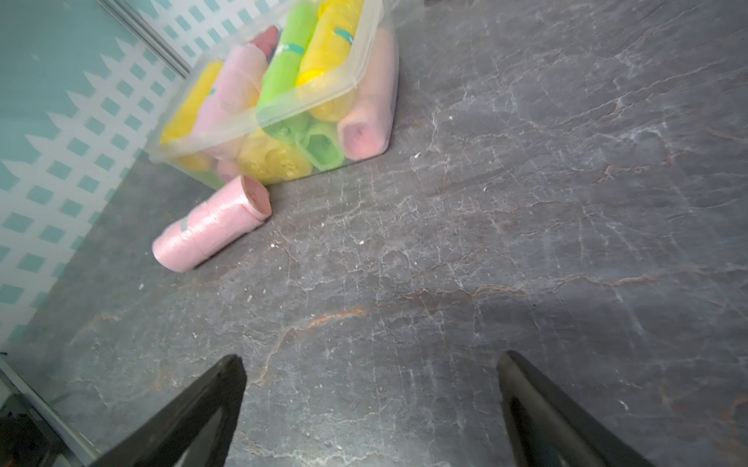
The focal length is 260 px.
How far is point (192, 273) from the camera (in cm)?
33.1
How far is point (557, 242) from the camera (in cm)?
17.1
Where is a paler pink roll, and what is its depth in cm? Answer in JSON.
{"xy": [235, 211], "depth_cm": 28.2}
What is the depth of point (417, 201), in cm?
23.2
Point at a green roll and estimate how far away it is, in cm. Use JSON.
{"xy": [318, 143], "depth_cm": 26.1}
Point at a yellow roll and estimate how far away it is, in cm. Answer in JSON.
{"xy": [328, 49], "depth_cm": 22.2}
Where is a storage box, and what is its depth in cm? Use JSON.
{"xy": [318, 119], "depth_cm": 23.5}
